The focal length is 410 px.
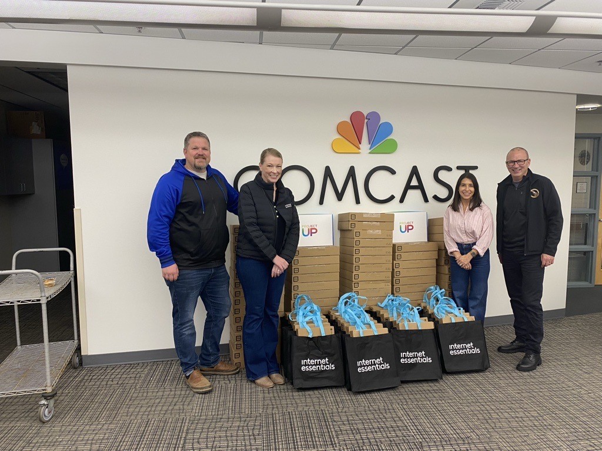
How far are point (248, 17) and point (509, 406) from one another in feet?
9.00

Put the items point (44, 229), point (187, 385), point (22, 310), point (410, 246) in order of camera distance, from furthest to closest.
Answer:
point (44, 229)
point (22, 310)
point (410, 246)
point (187, 385)

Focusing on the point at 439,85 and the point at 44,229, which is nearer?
the point at 439,85

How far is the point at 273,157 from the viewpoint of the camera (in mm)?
2650

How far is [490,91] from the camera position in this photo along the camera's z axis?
12.7ft

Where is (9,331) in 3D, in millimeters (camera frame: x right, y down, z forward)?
(-2801, 1020, 3943)

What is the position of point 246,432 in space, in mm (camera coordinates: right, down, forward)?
(-299, 1140, 2256)

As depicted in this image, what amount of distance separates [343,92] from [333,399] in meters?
2.42

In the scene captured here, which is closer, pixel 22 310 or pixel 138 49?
pixel 138 49

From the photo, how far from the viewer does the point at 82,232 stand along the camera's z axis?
3078 millimetres

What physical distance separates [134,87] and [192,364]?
2.08m

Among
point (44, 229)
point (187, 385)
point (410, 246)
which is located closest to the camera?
point (187, 385)

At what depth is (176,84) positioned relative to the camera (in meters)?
3.16

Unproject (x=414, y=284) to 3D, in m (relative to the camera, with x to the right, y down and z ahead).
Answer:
(0.96, 0.50, 3.47)

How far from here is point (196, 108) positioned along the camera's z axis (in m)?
3.21

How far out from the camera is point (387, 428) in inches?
90.3

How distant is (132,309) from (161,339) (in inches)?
12.8

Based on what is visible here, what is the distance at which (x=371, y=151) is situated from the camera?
11.8 ft

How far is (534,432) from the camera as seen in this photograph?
226 cm

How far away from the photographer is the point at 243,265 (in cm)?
271

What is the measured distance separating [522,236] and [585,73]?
2.22m

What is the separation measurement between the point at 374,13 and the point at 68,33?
2.16 m

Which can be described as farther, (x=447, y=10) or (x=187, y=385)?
(x=187, y=385)
